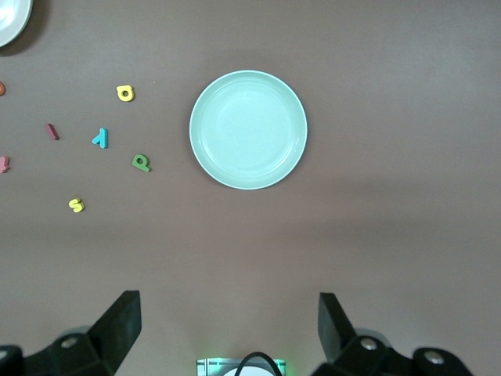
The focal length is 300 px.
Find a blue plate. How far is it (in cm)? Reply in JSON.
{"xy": [247, 123], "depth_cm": 52.7}
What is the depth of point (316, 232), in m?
0.587
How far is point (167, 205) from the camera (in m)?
0.571
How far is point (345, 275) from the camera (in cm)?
61.2
